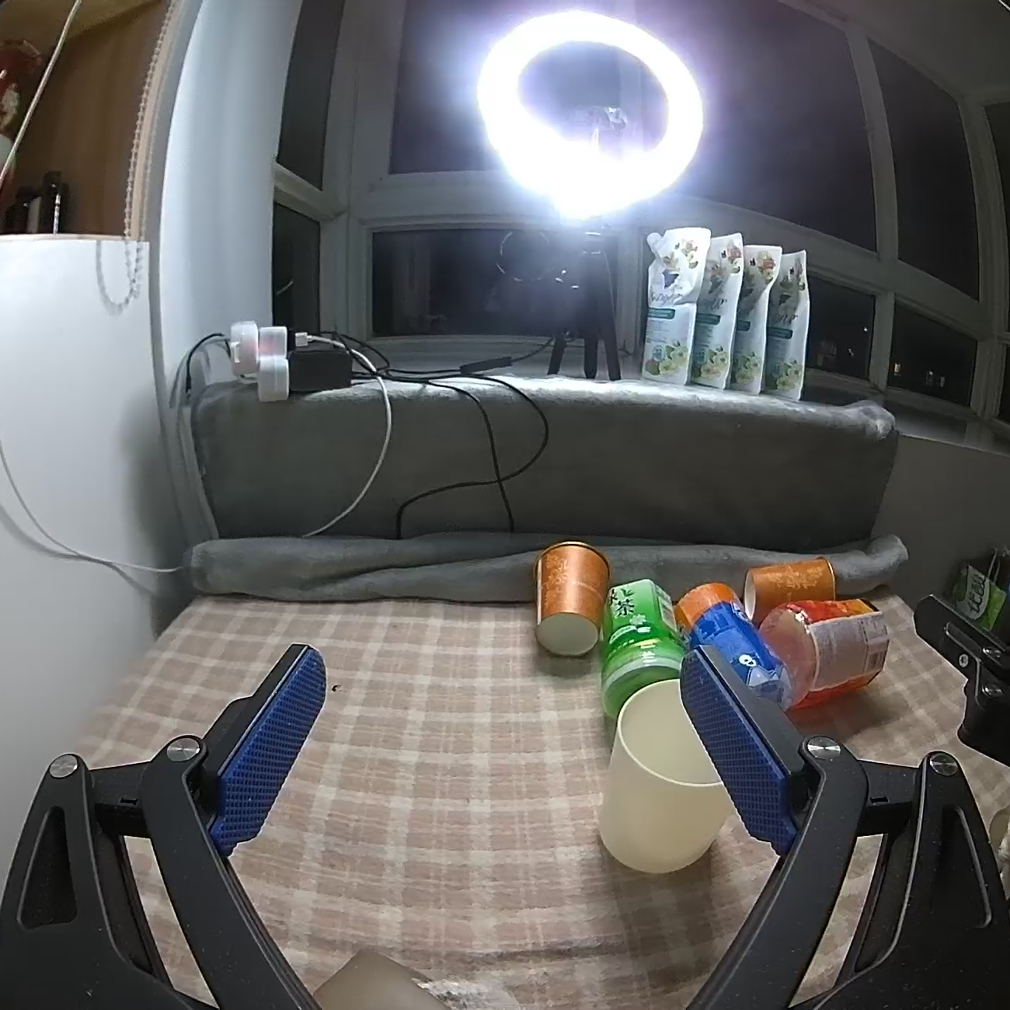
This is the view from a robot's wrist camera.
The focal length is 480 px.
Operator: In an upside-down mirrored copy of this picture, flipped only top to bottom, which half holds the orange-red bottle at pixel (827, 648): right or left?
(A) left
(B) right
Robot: (B) right
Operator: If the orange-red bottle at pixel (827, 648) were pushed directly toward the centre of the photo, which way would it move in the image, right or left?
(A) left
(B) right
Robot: (A) left
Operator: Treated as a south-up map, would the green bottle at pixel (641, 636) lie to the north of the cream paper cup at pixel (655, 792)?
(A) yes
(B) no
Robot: (B) no
